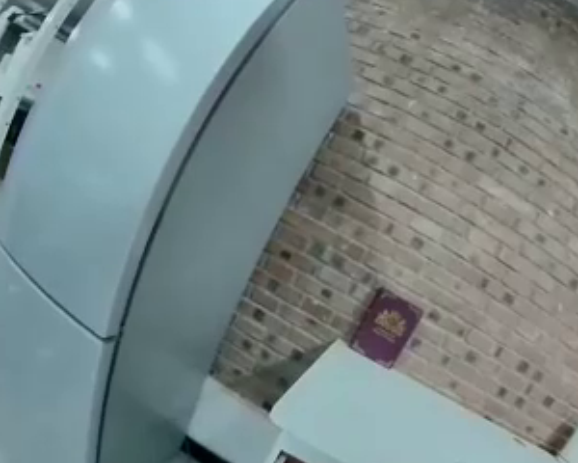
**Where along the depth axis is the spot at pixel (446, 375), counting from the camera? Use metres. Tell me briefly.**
0.783 m or so.

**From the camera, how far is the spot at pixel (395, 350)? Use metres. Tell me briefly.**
Roughly 0.807 m.

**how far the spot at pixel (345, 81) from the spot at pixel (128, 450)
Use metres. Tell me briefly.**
Close to 1.203 m.

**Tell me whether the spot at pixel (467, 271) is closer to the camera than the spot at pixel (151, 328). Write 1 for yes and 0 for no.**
0

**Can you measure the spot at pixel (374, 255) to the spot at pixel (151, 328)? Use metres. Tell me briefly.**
roughly 0.674 m

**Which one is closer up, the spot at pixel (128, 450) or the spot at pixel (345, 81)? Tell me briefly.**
That's the spot at pixel (128, 450).

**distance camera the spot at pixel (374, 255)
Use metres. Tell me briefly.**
It's 0.923 m away.

